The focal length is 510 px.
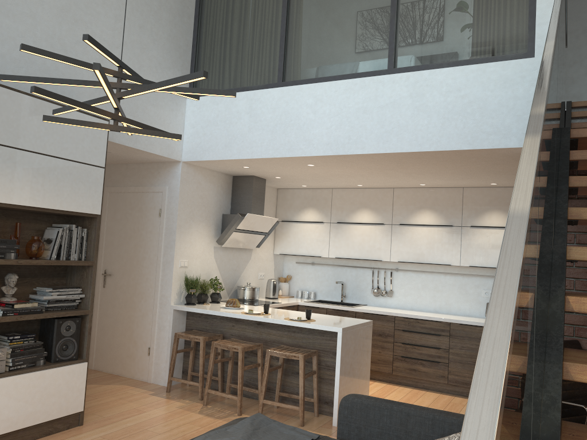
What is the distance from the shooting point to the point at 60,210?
385 cm

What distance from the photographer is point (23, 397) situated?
11.8ft

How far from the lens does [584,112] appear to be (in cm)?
459

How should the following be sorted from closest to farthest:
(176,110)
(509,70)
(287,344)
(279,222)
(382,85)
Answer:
(509,70) → (382,85) → (287,344) → (176,110) → (279,222)

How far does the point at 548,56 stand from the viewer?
1.27 m

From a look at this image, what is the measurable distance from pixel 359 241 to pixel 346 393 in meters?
2.48

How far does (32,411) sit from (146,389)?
63.7 inches

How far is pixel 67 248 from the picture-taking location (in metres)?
4.03

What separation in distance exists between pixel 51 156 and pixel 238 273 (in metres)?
3.18

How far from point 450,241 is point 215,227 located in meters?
2.82

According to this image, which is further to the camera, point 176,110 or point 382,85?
point 176,110

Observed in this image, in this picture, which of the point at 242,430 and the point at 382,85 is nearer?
the point at 242,430

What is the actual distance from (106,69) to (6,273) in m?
2.27

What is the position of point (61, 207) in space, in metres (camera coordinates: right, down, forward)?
(-1.75, -0.09, 3.83)

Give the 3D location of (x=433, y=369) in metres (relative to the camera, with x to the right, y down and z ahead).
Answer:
(1.60, 1.72, 5.83)

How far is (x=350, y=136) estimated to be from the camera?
4.60 m

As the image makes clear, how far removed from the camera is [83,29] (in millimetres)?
4377

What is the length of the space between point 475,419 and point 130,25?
5.16m

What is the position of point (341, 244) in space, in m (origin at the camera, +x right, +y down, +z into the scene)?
(0.65, 0.33, 6.79)

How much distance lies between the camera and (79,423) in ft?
13.3

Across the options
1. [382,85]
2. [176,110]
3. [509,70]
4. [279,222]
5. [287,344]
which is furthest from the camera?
[279,222]

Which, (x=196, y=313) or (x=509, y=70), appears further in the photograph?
(x=196, y=313)

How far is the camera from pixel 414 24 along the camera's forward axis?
4455 millimetres
